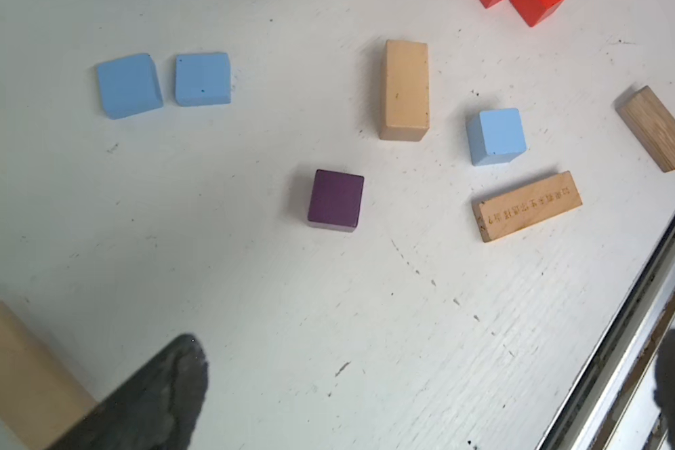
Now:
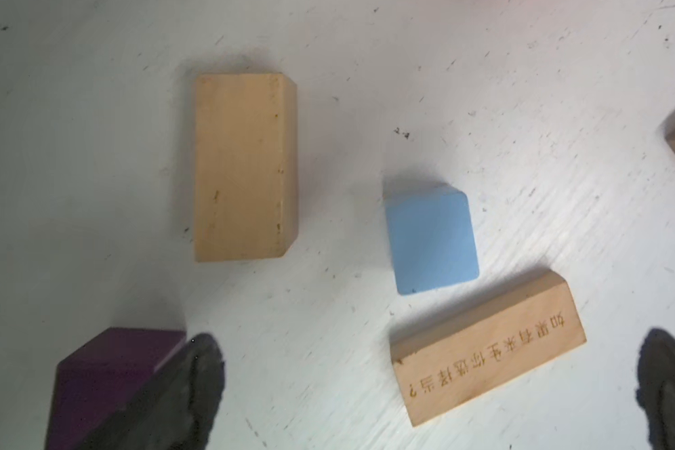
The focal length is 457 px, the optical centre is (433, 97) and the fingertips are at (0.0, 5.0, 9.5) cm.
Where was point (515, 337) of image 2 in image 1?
[544, 197]
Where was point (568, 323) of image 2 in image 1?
[572, 193]
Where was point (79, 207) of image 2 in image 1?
[305, 112]
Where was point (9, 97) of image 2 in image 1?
[271, 54]
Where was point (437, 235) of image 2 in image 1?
[505, 128]
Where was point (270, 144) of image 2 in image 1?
[422, 75]
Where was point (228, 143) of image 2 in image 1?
[401, 71]
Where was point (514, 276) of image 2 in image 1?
[540, 174]
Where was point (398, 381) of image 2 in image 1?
[479, 222]
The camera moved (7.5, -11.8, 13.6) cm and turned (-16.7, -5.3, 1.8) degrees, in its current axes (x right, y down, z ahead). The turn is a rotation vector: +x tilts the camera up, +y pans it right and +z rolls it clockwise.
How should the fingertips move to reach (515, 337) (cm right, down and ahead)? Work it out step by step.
Match in image 1: (544, 197)
Lens distortion: small
With the camera's turn undone = (544, 197) rotated by (16.7, 5.3, -1.8) degrees = (589, 59)
Shift in y = 59 - 337 = -278 px
Pixels from centre = 59 - 97 = -38 px
Depth = (focal length * move down - pixels from centre * move ahead) / shift = (457 * (-11.8) - (-38) * 13.6) / (-278) = (-5392.6 - (-516.8)) / (-278) = -4875.8 / (-278) = 17.5 cm
Right of the camera ~ 3.2 cm
Down from the camera ~ 8.6 cm
Offset = (right, down, depth) - fingertips = (3.2, 8.6, 17.5) - (0.0, 5.0, 9.5) = (3.2, 3.6, 8.0) cm
Would the fingertips close on that exact spot? no
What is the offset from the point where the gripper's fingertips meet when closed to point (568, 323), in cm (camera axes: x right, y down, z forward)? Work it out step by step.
Match in image 1: (572, 193)
Lens distortion: small
With the camera's turn undone = (572, 193) rotated by (16.7, 5.3, -1.8) degrees = (618, 54)
Shift in y = 54 - 323 = -269 px
Pixels from centre = 54 - 97 = -43 px
Depth = (focal length * move down - pixels from centre * move ahead) / shift = (457 * (-11.8) - (-43) * 13.6) / (-269) = (-5392.6 - (-584.8)) / (-269) = -4807.8 / (-269) = 17.9 cm
Right of the camera ~ 5.3 cm
Down from the camera ~ 8.3 cm
Offset = (right, down, depth) - fingertips = (5.3, 8.3, 17.9) - (0.0, 5.0, 9.5) = (5.3, 3.3, 8.4) cm
Would the fingertips close on that exact spot? no
